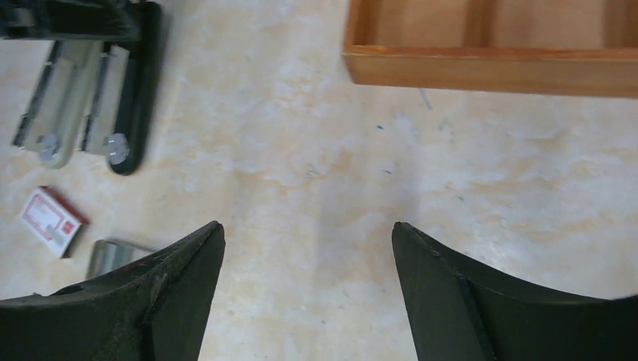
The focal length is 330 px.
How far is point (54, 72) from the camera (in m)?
0.311
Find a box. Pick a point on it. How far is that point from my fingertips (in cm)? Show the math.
Where the fingertips would meet: pixel (310, 227), depth ≈ 14.9 cm
Box: pixel (54, 221), depth ≈ 30.5 cm
Ahead = object depth - fingertip depth = 30.5 - 14.9 = 15.6 cm
Right of the fingertips ≈ -24.7 cm
Down from the fingertips ≈ 1.6 cm
Distance = sqrt(ahead^2 + right^2 + down^2) = sqrt(15.6^2 + (-24.7)^2 + 1.6^2) = 29.3 cm
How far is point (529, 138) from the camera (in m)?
0.216
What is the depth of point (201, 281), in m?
0.118
